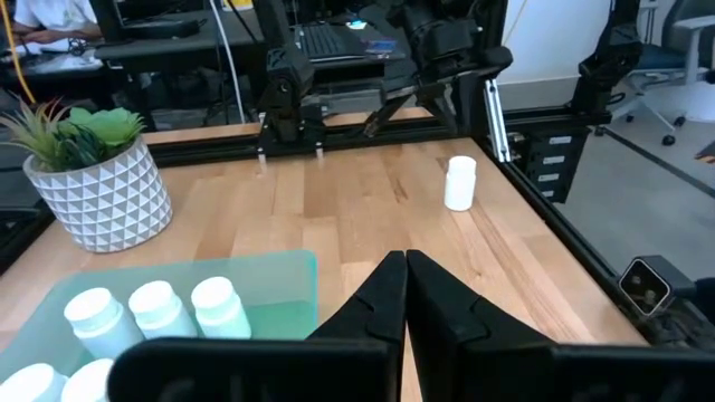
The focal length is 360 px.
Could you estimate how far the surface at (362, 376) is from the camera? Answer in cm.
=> I'd say 3.5 centimetres.
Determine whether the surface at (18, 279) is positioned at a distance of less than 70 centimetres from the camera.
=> yes
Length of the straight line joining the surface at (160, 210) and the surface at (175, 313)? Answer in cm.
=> Approximately 22.5 centimetres.
